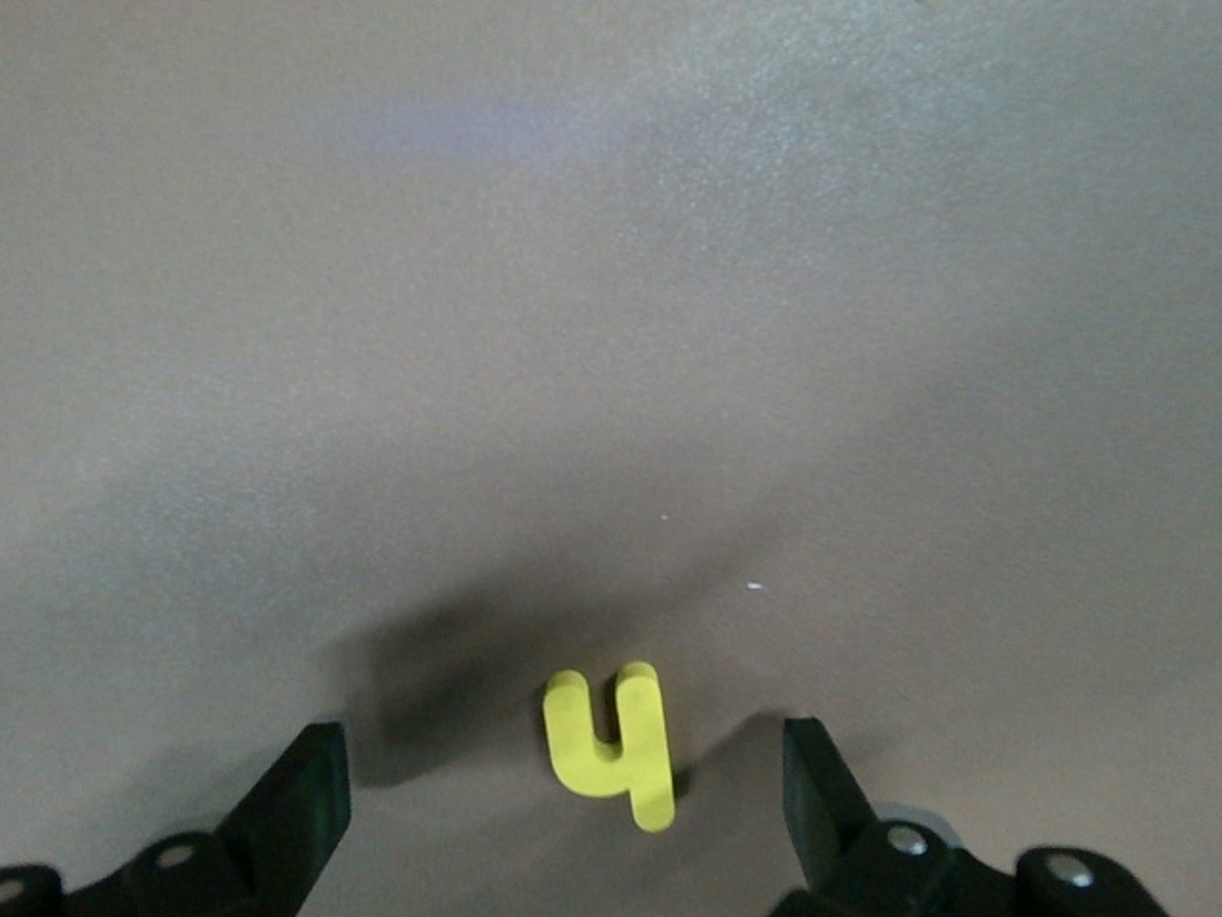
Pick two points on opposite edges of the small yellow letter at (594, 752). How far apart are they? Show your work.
Physical size ≈ 2.3 cm
Opposite edges: (553, 758), (665, 744)
Size in the image = √((665 - 553)² + (758 - 744)²) = 113 px
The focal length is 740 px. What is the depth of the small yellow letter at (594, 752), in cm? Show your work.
Depth = focal length · physical size / size in the image = 740 · 2.3 / 113 = 15.1 cm
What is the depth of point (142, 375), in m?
0.143
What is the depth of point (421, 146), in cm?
13.7
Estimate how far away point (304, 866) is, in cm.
12.7
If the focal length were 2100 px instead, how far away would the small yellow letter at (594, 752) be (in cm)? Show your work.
Depth = focal length · physical size / size in the image = 2100 · 2.3 / 113 = 42.7 cm
